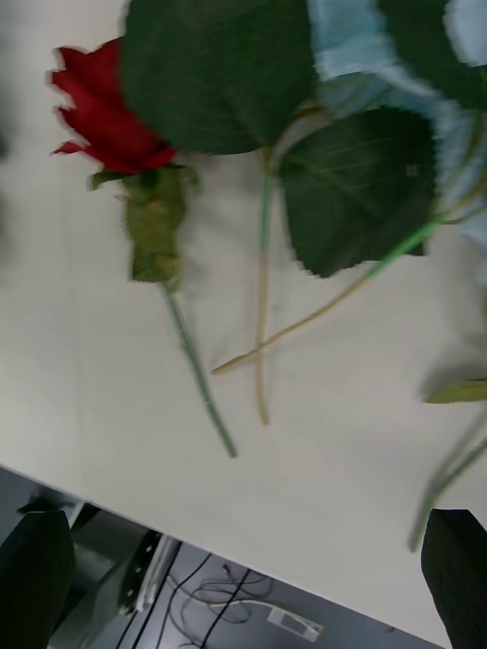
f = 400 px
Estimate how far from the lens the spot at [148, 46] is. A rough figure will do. 16 cm
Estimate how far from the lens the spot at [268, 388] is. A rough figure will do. 31 cm
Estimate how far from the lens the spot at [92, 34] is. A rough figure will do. 24 cm
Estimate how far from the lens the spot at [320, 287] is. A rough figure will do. 26 cm
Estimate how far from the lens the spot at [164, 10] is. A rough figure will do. 15 cm
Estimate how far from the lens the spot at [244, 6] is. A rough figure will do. 15 cm
